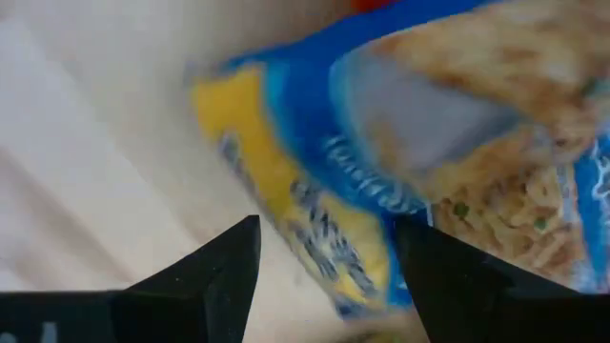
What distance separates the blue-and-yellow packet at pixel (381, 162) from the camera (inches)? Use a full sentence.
The blue-and-yellow packet at pixel (381, 162) appears at a camera distance of 3.9 in.
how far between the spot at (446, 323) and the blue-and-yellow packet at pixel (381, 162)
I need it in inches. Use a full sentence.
Measured in 3D, the distance from the spot at (446, 323) to the blue-and-yellow packet at pixel (381, 162) is 1.9 in.
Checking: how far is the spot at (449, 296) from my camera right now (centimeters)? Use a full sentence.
The distance from the camera to the spot at (449, 296) is 7.5 cm.
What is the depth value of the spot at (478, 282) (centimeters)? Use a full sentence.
The range from the camera to the spot at (478, 282) is 6.5 cm.
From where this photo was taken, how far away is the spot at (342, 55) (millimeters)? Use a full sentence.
From where the picture was taken, the spot at (342, 55) is about 90 mm away.
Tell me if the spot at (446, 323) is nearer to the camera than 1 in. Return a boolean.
False
